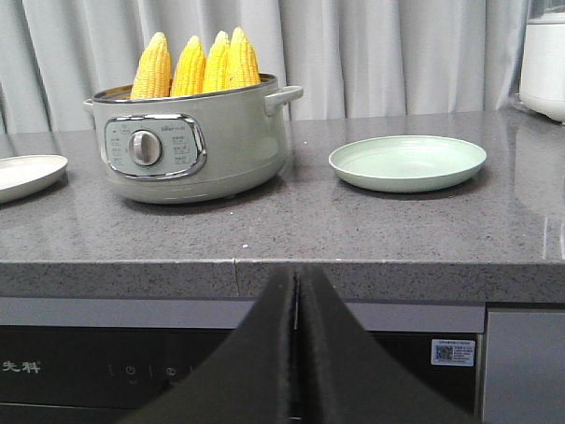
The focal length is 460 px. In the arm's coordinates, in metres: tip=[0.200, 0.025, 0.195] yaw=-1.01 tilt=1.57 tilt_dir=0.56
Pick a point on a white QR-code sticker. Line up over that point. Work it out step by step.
White QR-code sticker: at (453, 352)
Going straight down, the gripper lands: below the picture
Offset right in the picture ≈ 0.127 m
Offset up in the picture ≈ 0.255 m
Picture right, in the arm's axes = (cos(yaw), sin(yaw)) = (cos(-1.01), sin(-1.01)) = (0.532, -0.847)
Picture up, in the arm's axes = (-sin(yaw), cos(yaw)) = (0.847, 0.532)
Move = offset right × picture right + offset up × picture up = 0.127 × (0.532, -0.847) + 0.255 × (0.847, 0.532) = (0.284, 0.028) m
Goal = tip + move = (0.200, 0.025) + (0.284, 0.028) = (0.484, 0.053) m
Length of the move = √(0.284² + 0.028²) = 0.285 m
Lined up already (within 0.02 m)? 0.285 ≥ 0.02, so no
